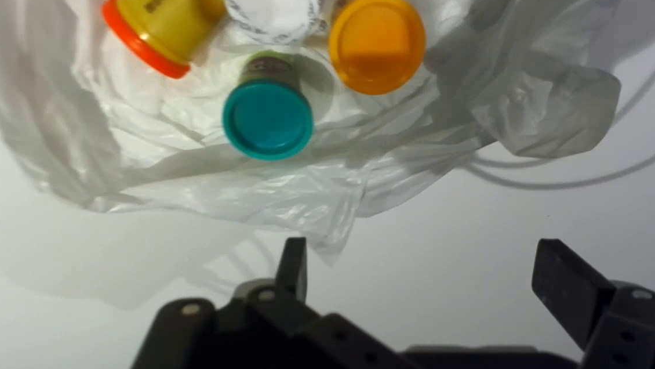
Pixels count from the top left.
**How far away from the viewer does the yellow tub seen at (171, 15) sit? Reply in plain English.**
From the lens, the yellow tub seen at (171, 15) is about 8.6 inches away.

**Work out how far pixel (73, 216) is from the camera's viewpoint. Reply in plain English.**
The distance from the camera to pixel (73, 216) is 13.5 inches.

**Roughly how far is the yellow tub seen at (171, 15) from pixel (503, 182) in the actual scene? Reply in plain English.**
The straight-line distance between the yellow tub seen at (171, 15) and pixel (503, 182) is 10.8 inches.

